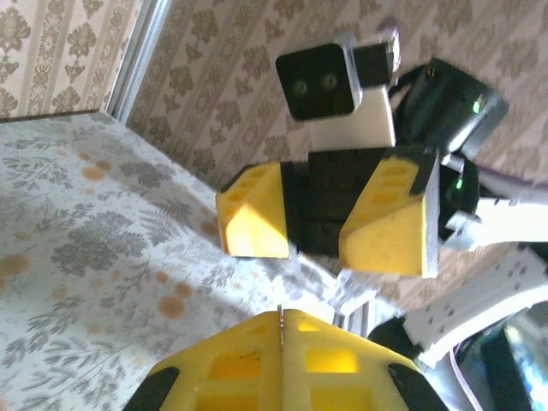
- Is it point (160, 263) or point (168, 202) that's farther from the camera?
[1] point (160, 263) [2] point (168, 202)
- [2] point (168, 202)
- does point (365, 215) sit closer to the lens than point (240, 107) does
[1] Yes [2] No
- [1] Yes
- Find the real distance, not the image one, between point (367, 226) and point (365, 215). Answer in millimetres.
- 7 mm
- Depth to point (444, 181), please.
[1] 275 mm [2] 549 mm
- [1] 275 mm
